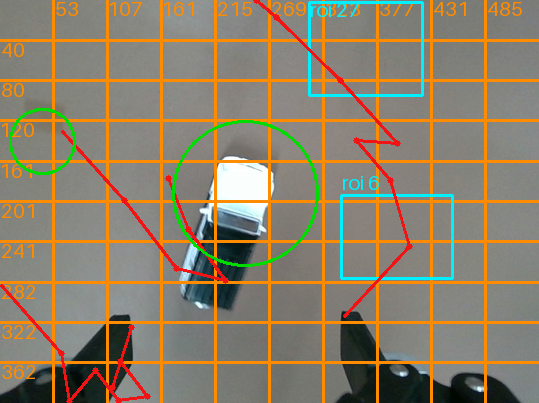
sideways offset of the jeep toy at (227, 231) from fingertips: 16 mm to the left
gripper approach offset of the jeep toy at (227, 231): 125 mm
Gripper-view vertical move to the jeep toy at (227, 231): up
